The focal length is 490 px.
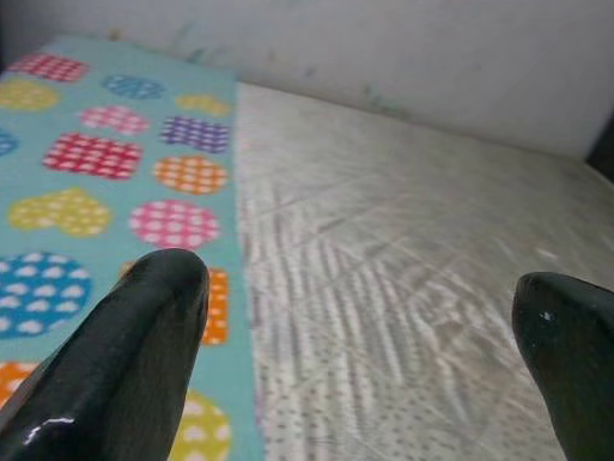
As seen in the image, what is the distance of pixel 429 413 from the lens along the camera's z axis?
0.550 meters

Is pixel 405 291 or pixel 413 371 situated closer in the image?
pixel 413 371

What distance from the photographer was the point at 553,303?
0.086 metres

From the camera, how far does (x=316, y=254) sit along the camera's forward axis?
762mm

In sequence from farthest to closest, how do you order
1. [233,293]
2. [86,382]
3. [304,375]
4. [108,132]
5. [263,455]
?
1. [108,132]
2. [233,293]
3. [304,375]
4. [263,455]
5. [86,382]

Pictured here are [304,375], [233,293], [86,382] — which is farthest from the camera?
[233,293]

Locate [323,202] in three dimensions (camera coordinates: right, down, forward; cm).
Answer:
(3.2, -5.0, 90.5)

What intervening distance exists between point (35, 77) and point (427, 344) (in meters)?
0.905

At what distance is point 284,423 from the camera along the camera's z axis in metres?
0.496

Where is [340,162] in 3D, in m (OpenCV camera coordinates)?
(0.076, -0.150, 1.085)

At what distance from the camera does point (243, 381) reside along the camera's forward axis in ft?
1.716

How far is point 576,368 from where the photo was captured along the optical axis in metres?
0.077

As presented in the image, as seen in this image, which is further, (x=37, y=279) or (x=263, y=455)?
(x=37, y=279)

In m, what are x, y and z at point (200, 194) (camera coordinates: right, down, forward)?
(-0.174, -0.059, 0.817)

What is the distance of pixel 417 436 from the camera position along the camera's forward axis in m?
0.521

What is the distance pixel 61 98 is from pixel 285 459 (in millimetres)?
812

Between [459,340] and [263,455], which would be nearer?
[263,455]

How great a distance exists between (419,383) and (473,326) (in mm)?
173

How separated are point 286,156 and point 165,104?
0.932 feet

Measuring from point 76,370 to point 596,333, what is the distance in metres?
0.075

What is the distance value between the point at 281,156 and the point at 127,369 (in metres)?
0.976

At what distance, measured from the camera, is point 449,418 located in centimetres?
55.2

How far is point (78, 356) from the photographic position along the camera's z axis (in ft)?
0.214
